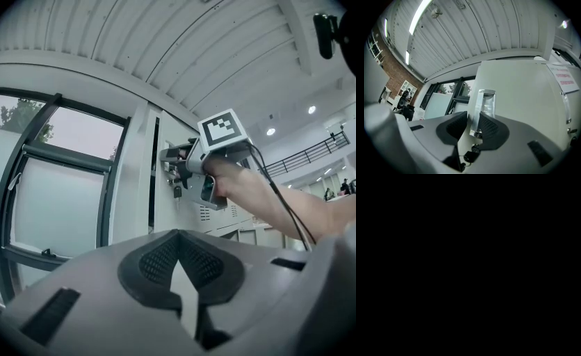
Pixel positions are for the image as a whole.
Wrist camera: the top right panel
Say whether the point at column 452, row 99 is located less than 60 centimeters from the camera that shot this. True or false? False
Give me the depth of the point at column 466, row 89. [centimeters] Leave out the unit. 134.7
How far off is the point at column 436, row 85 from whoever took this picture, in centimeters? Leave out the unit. 235.2
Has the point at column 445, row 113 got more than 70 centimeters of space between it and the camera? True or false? True
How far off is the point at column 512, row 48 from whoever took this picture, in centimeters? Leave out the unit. 80.4
